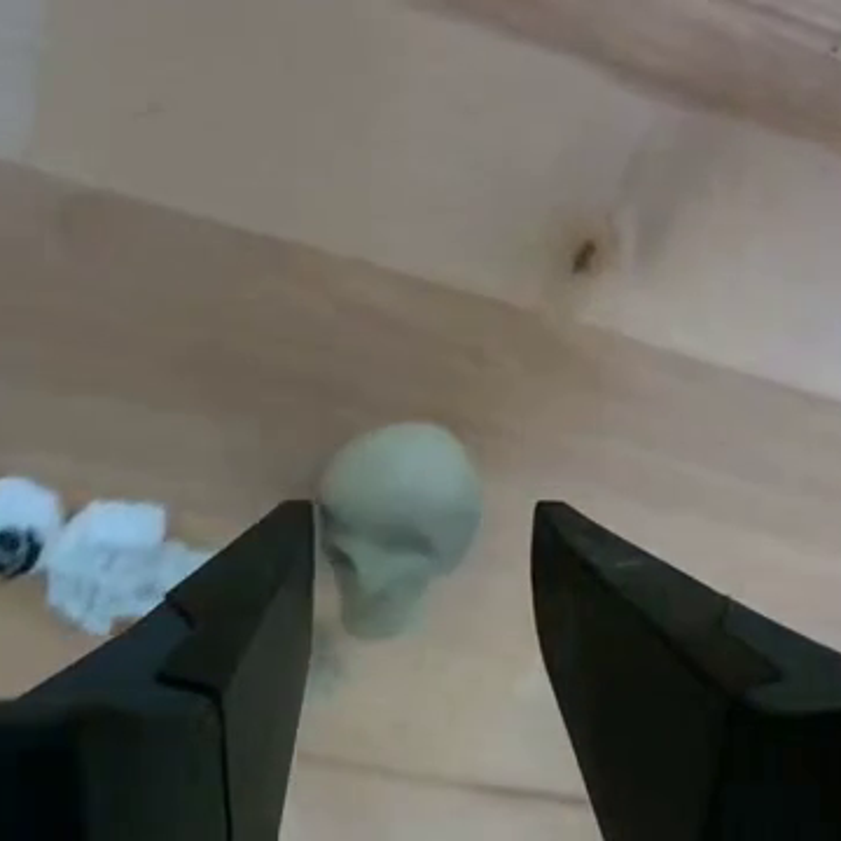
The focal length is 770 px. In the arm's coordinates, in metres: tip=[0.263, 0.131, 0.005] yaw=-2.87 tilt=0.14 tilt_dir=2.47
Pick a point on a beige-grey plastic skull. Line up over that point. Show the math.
Beige-grey plastic skull: at (400, 526)
Spot straight below the gripper: (435, 521)
Offset right in the picture ~ -0.005 m
Offset up in the picture ~ -0.001 m
Picture right, in the arm's axes = (cos(yaw), sin(yaw)) = (cos(-2.87), sin(-2.87)) = (-0.963, -0.268)
Picture up, in the arm's axes = (-sin(yaw), cos(yaw)) = (0.268, -0.963)
Move = offset right * picture right + offset up * picture up = -0.005 * (-0.963, -0.268) + (-0.001) * (0.268, -0.963) = (0.005, 0.002) m
Target = tip + move = (0.263, 0.131) + (0.005, 0.002) = (0.268, 0.133) m
Length of the move = sqrt(0.005**2 + 0.002**2) = 0.005 m
Lined up before the move (within 0.02 m)? 0.005 < 0.02, so yes
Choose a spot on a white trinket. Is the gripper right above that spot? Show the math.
White trinket: at (80, 554)
Spot straight below the gripper: (435, 521)
Offset right in the picture ~ -0.050 m
Offset up in the picture ~ 0.002 m
Picture right, in the arm's axes = (cos(yaw), sin(yaw)) = (cos(-2.87), sin(-2.87)) = (-0.963, -0.268)
Picture up, in the arm's axes = (-sin(yaw), cos(yaw)) = (0.268, -0.963)
Move = offset right * picture right + offset up * picture up = -0.050 * (-0.963, -0.268) + 0.002 * (0.268, -0.963) = (0.049, 0.011) m
Target = tip + move = (0.263, 0.131) + (0.049, 0.011) = (0.312, 0.142) m
Length of the move = sqrt(0.049**2 + 0.011**2) = 0.050 m
Lined up (within 0.02 m)? 0.050 >= 0.02, so no
